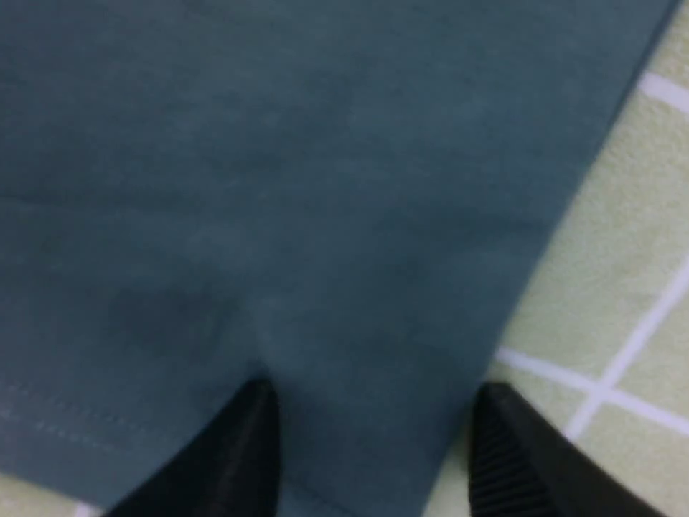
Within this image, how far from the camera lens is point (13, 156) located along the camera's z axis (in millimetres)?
105

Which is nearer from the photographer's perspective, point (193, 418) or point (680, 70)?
point (680, 70)

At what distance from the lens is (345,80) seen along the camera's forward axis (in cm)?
9.7

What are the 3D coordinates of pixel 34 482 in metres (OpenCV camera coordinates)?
(-0.060, 0.044, 0.128)

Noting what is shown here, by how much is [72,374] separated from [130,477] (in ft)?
0.078

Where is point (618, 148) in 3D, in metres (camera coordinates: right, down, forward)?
(0.043, -0.017, 0.100)

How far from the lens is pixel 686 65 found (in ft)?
0.311

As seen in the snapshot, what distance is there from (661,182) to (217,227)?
7.1 centimetres

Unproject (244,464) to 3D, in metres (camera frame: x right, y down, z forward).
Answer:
(-0.014, 0.028, 0.090)

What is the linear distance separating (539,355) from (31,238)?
0.090 metres

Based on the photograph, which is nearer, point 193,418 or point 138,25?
point 138,25

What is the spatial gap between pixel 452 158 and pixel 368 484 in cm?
6.5

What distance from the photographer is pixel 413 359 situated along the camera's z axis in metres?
0.113

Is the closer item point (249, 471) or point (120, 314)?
point (249, 471)

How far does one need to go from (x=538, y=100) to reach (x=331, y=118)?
3.1 cm

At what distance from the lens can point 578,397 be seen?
0.389ft

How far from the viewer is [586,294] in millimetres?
111

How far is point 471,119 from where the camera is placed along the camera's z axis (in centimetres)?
9.7

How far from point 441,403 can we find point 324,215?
0.041m

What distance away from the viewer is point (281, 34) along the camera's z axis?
9.5 centimetres

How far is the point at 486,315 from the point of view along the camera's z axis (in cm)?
10.9
